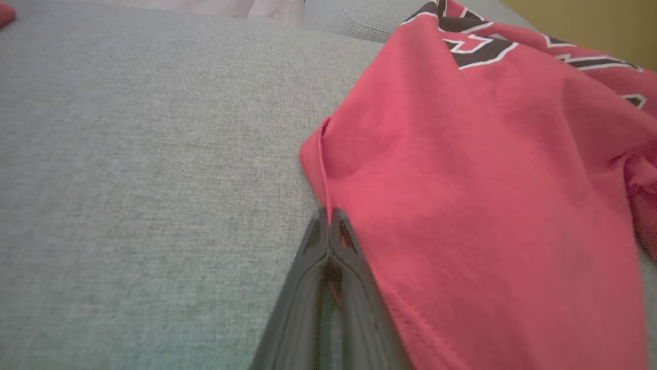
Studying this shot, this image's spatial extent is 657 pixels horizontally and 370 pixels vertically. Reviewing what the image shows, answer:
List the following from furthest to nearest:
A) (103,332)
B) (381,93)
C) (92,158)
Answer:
(381,93) > (92,158) > (103,332)

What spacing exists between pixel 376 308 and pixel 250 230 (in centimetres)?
5.5

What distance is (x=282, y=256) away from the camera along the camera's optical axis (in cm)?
9.2

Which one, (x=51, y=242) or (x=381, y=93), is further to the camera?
(x=381, y=93)

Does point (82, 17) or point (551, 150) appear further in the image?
point (82, 17)

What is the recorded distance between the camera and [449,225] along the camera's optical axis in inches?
3.49

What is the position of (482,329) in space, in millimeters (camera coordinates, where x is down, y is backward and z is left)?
(40, -73, -46)

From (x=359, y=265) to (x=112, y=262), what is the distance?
8.1cm

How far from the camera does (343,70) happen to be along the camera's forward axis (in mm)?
184

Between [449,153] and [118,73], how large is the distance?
0.18 m

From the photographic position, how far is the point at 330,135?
117 millimetres

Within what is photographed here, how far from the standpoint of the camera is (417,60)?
12.9 cm

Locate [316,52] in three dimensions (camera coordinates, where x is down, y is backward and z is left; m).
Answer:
(-0.114, -0.197, 0.009)

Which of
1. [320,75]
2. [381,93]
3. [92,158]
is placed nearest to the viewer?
[92,158]

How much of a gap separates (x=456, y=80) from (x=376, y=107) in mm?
38

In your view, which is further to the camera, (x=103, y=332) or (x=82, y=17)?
(x=82, y=17)

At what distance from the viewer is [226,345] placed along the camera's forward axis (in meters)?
0.07

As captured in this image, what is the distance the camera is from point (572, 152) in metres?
0.12

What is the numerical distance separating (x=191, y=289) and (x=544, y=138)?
0.545ft

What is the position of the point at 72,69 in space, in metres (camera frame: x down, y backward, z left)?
(-0.072, -0.133, 0.145)

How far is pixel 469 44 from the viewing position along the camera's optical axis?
147 mm

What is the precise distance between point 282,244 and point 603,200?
16.2 centimetres

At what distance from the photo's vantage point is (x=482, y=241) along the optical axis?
0.08 metres
